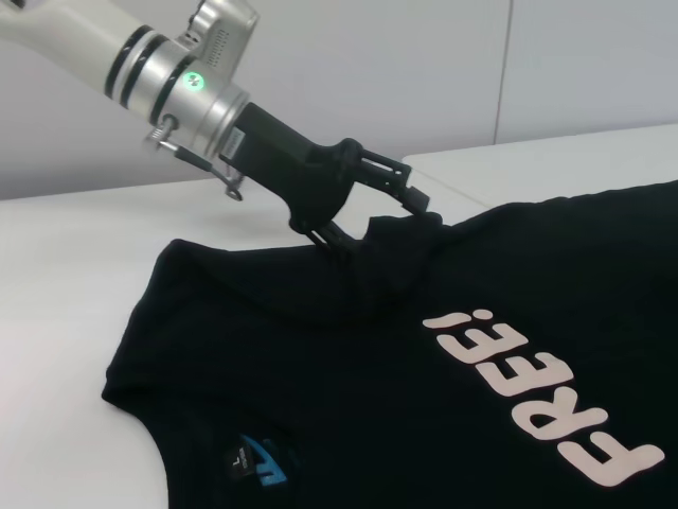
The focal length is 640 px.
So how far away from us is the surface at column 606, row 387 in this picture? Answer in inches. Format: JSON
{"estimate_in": 15.2}
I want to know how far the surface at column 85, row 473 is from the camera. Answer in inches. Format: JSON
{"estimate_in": 12.5}
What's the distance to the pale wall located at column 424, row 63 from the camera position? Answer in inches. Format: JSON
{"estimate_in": 34.4}
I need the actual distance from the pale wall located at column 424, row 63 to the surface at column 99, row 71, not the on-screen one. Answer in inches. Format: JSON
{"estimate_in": 20.3}
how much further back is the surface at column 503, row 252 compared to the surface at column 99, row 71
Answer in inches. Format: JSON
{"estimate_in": 4.2}
